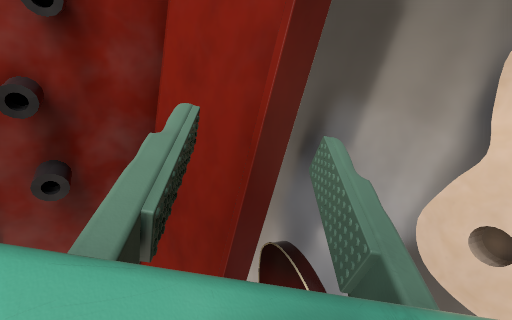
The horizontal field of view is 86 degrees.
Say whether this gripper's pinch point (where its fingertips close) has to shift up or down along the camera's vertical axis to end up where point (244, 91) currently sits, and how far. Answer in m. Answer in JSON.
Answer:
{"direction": "up", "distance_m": 0.032}

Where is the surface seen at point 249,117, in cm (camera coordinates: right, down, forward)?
(-0.4, -2.9, 18.6)

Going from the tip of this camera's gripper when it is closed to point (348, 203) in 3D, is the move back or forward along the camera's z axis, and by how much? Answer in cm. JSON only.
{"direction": "back", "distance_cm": 4.7}

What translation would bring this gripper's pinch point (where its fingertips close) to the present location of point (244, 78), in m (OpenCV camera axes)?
(-0.009, -0.041, 0.040)

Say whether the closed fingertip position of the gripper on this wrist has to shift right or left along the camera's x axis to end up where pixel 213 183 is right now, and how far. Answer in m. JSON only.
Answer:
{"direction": "left", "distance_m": 0.036}

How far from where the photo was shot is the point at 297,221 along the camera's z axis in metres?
0.754

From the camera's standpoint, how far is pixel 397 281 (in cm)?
7.2

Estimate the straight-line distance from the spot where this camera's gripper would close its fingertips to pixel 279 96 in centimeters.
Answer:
2.3

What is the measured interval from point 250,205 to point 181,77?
0.137m

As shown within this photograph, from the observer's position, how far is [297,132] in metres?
0.759

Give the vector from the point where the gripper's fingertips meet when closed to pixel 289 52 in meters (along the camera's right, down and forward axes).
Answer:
(0.015, -0.039, -0.008)

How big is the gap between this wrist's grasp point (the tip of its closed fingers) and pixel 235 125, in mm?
55

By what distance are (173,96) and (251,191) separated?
139 mm

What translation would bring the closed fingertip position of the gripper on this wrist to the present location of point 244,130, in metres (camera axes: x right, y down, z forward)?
(-0.009, -0.006, 0.045)

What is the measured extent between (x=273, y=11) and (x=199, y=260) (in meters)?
0.210

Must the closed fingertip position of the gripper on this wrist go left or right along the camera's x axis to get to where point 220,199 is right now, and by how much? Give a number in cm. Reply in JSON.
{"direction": "left", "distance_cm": 2.9}

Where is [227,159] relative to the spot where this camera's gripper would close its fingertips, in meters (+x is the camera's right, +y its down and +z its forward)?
(-0.023, 0.014, 0.062)

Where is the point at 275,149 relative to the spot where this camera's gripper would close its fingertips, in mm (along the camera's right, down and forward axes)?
(10, 8, 19)

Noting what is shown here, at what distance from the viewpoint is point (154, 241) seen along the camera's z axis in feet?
0.265

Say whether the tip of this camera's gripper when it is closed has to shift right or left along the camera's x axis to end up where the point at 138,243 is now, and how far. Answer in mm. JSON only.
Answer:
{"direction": "left", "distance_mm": 34}
